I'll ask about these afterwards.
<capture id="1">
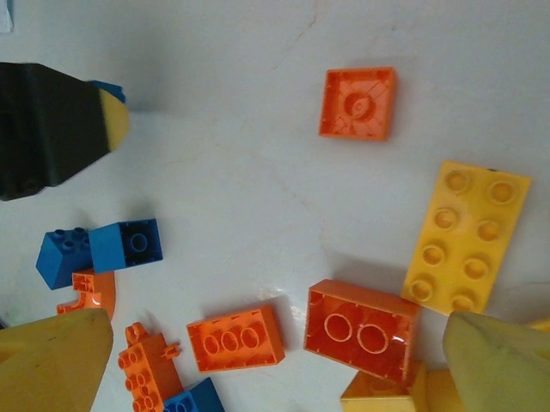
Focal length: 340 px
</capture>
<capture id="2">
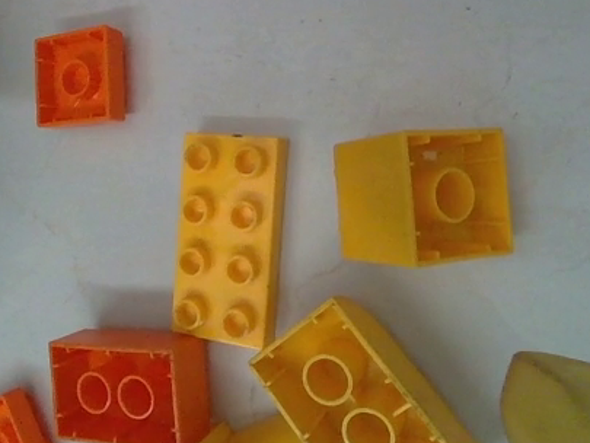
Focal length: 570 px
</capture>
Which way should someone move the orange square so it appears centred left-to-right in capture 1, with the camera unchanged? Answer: left
